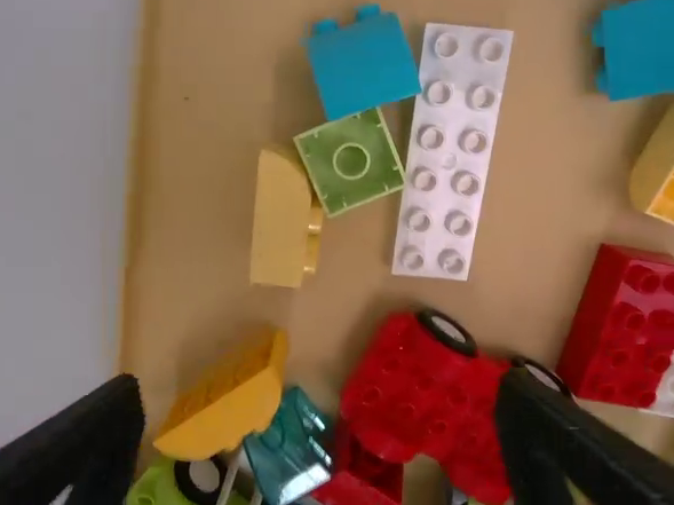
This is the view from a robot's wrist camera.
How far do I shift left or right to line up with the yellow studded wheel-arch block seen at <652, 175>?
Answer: About 0.126 m right.
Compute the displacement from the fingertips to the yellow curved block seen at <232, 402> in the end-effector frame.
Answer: Shift 0.036 m left, 0.071 m down and 0.065 m forward.
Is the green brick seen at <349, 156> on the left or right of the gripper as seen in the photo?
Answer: For the green brick seen at <349, 156>, it's right.
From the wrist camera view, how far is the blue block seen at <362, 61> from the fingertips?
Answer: About 0.109 m from the blue block seen at <362, 61>.
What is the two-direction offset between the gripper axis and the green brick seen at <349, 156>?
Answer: The in-plane displacement from the gripper axis to the green brick seen at <349, 156> amounts to 0.011 m right and 0.026 m up.
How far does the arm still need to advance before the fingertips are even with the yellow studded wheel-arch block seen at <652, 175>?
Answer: Roughly 0.090 m.
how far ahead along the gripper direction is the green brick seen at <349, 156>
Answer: 0.090 m or so.
